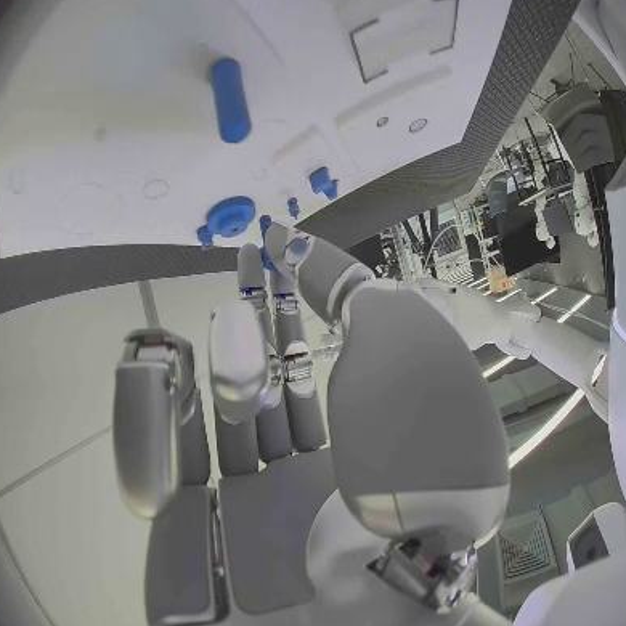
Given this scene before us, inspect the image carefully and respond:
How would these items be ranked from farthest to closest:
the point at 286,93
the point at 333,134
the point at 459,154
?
the point at 459,154
the point at 333,134
the point at 286,93

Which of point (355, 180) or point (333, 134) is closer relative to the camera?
point (333, 134)

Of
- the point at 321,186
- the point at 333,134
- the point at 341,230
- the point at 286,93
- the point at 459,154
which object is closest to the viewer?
the point at 286,93

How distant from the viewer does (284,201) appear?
0.280 metres

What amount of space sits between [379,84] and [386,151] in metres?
0.109

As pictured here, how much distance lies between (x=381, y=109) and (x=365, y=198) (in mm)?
224

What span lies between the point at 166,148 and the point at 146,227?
101 mm

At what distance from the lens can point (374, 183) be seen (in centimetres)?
33.4

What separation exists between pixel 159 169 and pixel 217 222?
0.097 meters

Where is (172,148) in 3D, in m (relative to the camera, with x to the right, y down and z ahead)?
(-0.108, -0.100, 0.128)

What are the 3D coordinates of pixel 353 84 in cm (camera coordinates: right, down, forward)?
(2.9, -14.3, 13.1)

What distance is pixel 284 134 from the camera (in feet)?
0.544

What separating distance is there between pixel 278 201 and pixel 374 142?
0.137m

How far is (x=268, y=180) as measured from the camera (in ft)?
0.735

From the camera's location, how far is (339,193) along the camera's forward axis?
0.314 m

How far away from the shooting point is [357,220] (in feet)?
1.637

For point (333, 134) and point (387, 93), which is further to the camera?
point (333, 134)

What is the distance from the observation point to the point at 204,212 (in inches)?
8.96

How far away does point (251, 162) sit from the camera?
0.187 metres

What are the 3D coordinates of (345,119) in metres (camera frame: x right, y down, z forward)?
(0.028, -0.142, 0.167)

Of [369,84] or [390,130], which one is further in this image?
[390,130]

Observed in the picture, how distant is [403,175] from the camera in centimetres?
32.9
